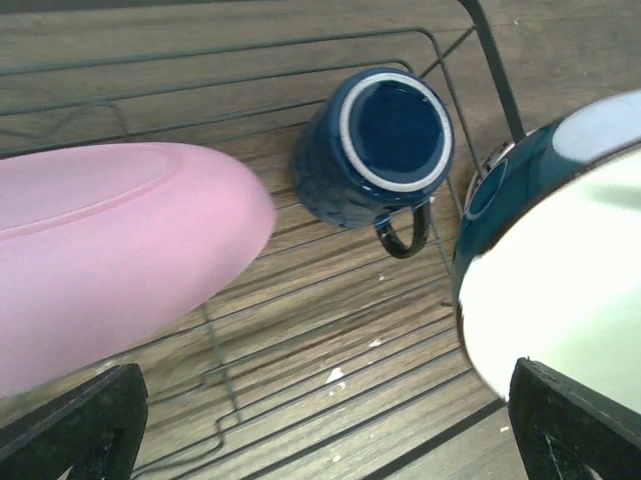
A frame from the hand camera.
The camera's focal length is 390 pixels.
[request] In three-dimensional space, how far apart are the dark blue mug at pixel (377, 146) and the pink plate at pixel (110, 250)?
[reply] Approximately 151 mm
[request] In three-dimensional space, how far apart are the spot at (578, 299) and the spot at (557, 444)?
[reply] Approximately 76 mm
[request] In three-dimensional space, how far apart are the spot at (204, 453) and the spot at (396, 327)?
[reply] Approximately 170 mm
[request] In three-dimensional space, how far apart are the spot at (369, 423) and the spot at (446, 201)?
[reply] Approximately 202 mm
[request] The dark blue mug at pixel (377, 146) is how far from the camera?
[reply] Approximately 219 mm
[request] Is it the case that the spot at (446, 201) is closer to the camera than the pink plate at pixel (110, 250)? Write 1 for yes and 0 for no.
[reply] 0
